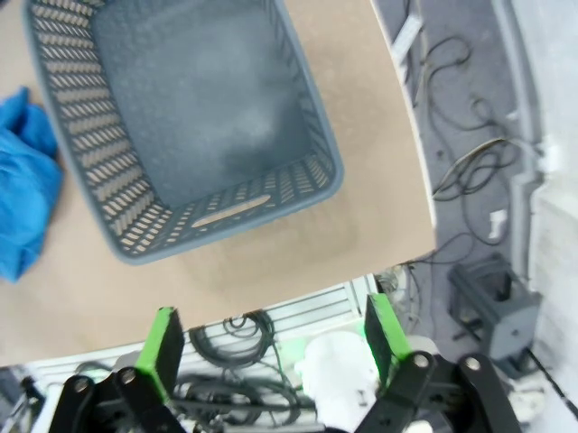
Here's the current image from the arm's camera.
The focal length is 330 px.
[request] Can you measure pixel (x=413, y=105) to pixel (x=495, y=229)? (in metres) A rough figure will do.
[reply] 0.77 metres.
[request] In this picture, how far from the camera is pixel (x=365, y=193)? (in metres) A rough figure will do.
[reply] 0.39 metres.
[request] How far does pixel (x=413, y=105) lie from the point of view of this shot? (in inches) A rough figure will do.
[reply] 46 inches.
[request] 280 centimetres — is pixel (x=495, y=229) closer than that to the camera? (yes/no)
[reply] Yes.
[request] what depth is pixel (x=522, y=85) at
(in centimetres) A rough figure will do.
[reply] 110 centimetres.
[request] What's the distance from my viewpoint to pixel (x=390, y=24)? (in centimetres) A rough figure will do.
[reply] 104 centimetres.
